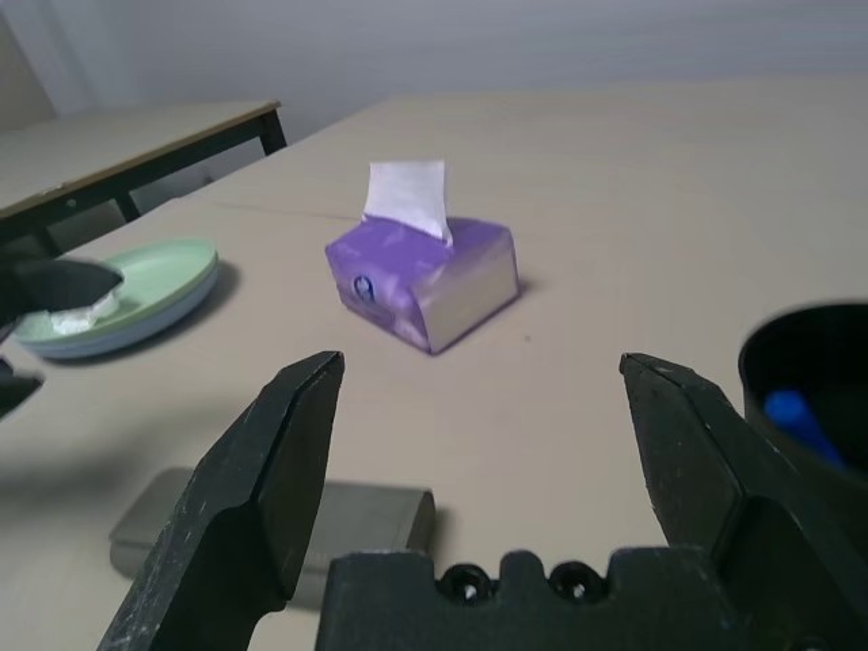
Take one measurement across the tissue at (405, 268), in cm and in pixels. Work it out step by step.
Physical size: about 10.5 cm
Edge pixels: (360, 314), (456, 218)
Size in the image = sqrt((456 - 360)^2 + (314 - 218)^2) = 136 px
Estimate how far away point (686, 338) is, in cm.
35.0
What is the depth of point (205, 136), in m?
1.324
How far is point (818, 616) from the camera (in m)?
0.066
